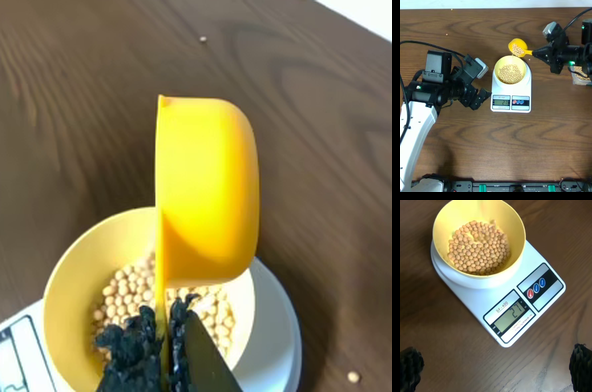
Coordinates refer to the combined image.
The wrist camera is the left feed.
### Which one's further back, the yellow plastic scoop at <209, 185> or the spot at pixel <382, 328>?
spot at pixel <382, 328>

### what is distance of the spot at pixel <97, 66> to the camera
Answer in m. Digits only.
0.498

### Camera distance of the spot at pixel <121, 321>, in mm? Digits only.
265

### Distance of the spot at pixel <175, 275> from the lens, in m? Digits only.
0.104

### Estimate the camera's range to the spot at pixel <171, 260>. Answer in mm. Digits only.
102

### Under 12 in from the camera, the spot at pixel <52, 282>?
Yes.

